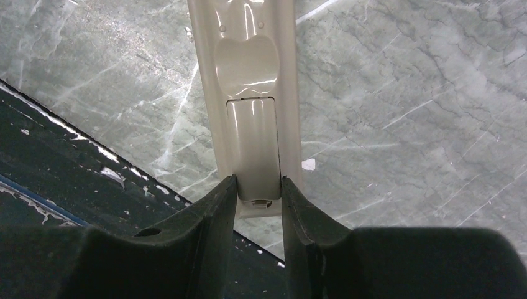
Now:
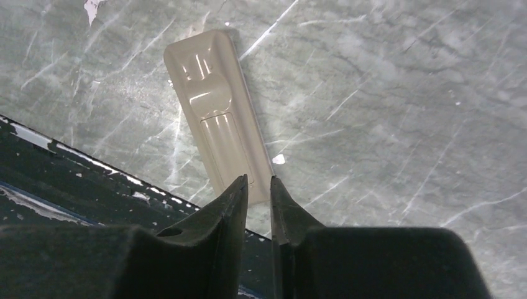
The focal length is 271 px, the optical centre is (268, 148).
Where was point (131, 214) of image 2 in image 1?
[96, 196]
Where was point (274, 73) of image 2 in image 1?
[337, 53]
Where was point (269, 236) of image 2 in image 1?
[271, 247]
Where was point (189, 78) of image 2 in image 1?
[224, 35]
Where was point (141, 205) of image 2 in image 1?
[112, 187]
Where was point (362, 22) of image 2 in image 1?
[471, 12]
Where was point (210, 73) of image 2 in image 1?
[257, 34]
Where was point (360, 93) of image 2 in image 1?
[434, 104]
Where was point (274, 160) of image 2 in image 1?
[303, 164]
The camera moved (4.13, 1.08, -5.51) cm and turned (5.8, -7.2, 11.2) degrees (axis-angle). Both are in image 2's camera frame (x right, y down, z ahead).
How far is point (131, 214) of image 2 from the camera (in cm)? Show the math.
In image 1: (96, 196)
Lens distortion: small
With the camera's turn undone = (96, 196) rotated by (-5.8, 7.2, -11.2) degrees = (151, 249)
Disparity in y = 249 - 214 = 35 px
Pixels from centre = 249 - 148 = 101 px
Depth = (focal length · move down - pixels from centre · move ahead) / disparity = (271 · 1.08 - 101 · (-5.51)) / 35 = (292.68 - (-556.51)) / 35 = 849.19 / 35 = 24.3 cm
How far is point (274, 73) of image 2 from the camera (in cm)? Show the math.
In image 1: (337, 53)
Lens distortion: small
With the camera's turn undone = (337, 53) rotated by (-5.8, 7.2, -11.2) degrees = (354, 65)
Disparity in x = 354 - 274 = 80 px
Pixels from centre = 354 - 268 = 86 px
Depth = (focal length · move right - pixels from centre · move ahead) / disparity = (271 · 4.13 - 86 · (-5.51)) / 80 = (1119.23 - (-473.86)) / 80 = 1593.09 / 80 = 19.9 cm
